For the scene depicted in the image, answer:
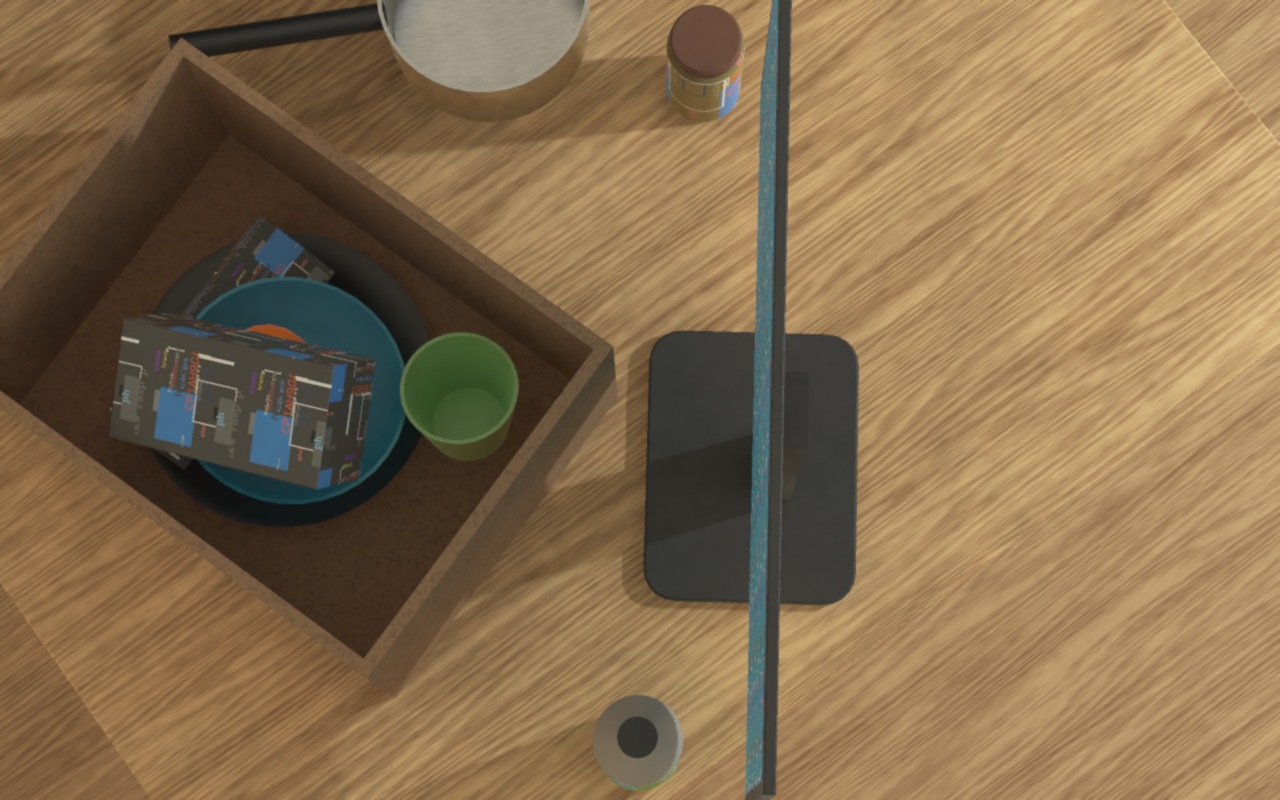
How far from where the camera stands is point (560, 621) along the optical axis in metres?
2.155

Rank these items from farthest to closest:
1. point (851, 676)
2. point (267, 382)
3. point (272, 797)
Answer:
point (851, 676) > point (272, 797) > point (267, 382)

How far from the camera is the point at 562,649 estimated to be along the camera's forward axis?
215.1 centimetres

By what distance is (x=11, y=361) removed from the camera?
210.2cm

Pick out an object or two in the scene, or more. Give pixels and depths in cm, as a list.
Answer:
- cup (461, 394): 213.9 cm
- monitor (720, 448): 216.9 cm

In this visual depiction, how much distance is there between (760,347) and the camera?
1.903 m

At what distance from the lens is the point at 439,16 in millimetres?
2239

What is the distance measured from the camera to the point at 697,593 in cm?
214.9

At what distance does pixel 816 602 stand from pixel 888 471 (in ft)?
0.403

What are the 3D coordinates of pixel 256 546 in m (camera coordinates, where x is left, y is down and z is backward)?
(0.308, 0.118, -2.164)

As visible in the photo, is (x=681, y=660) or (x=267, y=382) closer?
(x=267, y=382)

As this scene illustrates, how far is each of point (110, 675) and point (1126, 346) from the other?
86.1 cm

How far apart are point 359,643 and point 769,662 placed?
1.893 ft

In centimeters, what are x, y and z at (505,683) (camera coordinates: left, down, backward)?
(10.7, 22.6, -214.7)

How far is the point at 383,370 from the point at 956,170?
504 mm

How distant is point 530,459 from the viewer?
77.20 inches

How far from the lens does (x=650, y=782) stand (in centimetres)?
201.7

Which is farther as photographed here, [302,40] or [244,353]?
[302,40]
